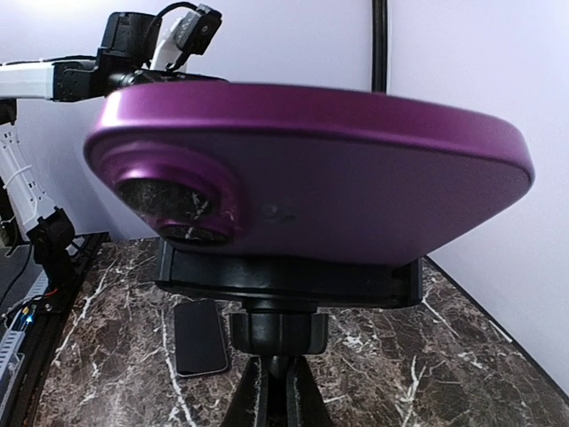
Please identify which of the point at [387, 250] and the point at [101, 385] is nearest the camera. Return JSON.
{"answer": "point at [387, 250]"}
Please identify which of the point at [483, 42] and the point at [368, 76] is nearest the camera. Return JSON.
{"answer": "point at [483, 42]"}
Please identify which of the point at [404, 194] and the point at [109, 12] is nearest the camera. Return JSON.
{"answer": "point at [404, 194]"}
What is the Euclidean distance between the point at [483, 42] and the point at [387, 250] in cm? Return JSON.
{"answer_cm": 54.3}
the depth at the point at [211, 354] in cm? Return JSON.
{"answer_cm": 38.3}
